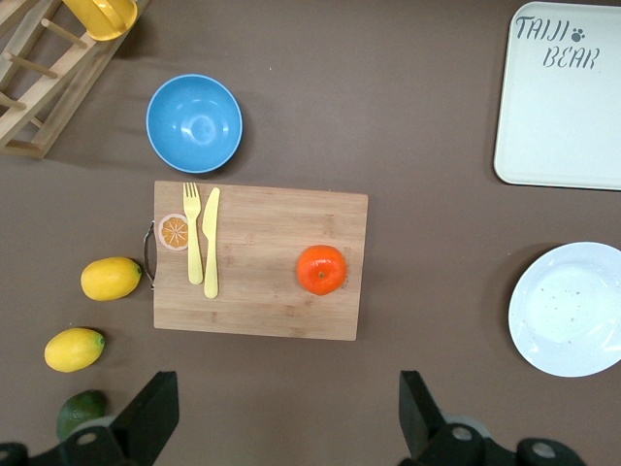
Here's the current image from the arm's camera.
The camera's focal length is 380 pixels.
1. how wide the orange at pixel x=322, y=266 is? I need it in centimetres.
about 7.2 cm
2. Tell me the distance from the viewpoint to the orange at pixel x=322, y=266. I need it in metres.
about 0.535 m
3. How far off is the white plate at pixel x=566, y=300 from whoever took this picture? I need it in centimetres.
about 61.7 cm
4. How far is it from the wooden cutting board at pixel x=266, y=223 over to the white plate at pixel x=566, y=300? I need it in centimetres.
about 50.8 cm
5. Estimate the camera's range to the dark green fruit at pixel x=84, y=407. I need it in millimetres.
about 581 mm
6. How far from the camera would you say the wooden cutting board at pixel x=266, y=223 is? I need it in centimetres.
about 58.3 cm
